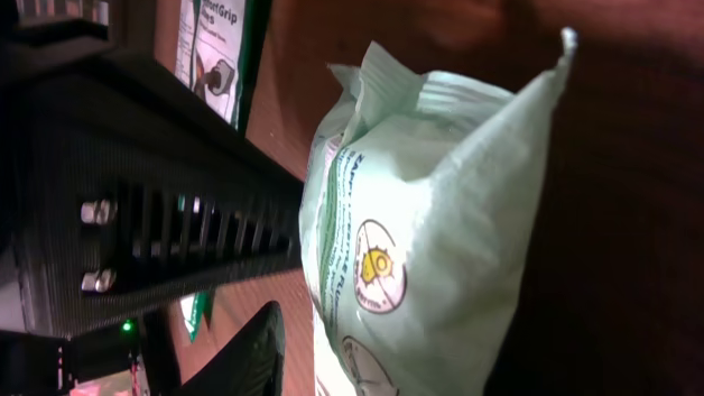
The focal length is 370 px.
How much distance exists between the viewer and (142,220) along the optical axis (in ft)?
0.30

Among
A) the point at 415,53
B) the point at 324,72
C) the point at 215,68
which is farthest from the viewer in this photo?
the point at 215,68

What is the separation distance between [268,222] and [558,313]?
7.2 centimetres

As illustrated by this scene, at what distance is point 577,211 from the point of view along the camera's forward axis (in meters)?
0.07

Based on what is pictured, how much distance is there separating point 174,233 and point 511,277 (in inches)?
3.19

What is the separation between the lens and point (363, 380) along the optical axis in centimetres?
7.5

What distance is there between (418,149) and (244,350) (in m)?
0.05

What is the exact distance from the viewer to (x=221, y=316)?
0.25 m

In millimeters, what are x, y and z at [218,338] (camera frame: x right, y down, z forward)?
(-96, 101, 261)

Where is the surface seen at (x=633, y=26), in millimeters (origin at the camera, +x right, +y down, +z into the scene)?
(48, -29, 62)

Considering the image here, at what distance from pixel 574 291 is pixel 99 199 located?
10.1 cm

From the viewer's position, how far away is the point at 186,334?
0.34 meters

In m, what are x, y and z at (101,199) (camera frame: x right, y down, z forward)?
(-0.055, 0.000, 0.079)

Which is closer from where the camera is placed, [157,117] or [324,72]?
[157,117]

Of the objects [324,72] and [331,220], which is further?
[324,72]

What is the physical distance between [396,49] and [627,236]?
0.07 metres

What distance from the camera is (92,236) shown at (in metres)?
0.08

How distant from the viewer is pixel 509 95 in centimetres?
7.5

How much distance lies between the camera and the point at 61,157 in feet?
0.23

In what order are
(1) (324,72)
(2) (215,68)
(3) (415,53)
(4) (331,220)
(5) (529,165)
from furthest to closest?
(2) (215,68), (1) (324,72), (3) (415,53), (4) (331,220), (5) (529,165)

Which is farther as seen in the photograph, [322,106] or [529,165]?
[322,106]

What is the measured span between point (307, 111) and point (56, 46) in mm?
81

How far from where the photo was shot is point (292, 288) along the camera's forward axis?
0.545 ft
